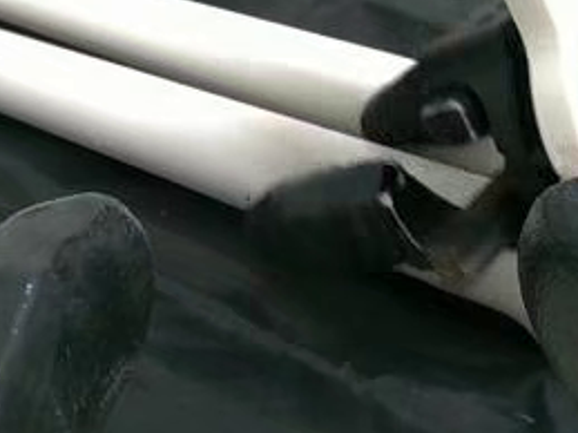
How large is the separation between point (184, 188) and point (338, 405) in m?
0.105

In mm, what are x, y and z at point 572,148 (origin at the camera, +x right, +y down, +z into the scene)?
(65, -16, 211)

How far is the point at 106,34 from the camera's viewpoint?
358 millimetres

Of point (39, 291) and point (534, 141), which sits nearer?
point (39, 291)

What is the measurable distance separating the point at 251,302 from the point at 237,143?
54 millimetres

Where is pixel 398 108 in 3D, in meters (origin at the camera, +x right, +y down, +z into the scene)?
(0.031, -0.031, 0.261)

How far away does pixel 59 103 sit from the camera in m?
0.333

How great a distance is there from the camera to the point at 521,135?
22.8cm

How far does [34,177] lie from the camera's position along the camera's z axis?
1.095 ft

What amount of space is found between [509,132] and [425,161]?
0.045 metres

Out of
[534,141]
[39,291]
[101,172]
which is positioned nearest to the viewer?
[39,291]

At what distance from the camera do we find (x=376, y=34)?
40.6cm

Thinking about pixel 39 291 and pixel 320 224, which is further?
pixel 320 224

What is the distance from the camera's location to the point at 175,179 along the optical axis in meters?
0.327

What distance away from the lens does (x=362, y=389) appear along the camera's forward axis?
0.271 m

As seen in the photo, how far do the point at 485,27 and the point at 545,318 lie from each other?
0.150 meters

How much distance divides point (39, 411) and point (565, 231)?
0.053 metres

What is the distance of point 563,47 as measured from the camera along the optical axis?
0.688 feet

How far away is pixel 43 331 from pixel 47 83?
0.282 m

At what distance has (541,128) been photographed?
0.215 m

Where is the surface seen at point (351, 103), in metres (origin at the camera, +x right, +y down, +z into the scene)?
(0.021, -0.037, 0.300)

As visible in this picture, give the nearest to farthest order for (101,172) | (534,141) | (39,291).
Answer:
(39,291) < (534,141) < (101,172)
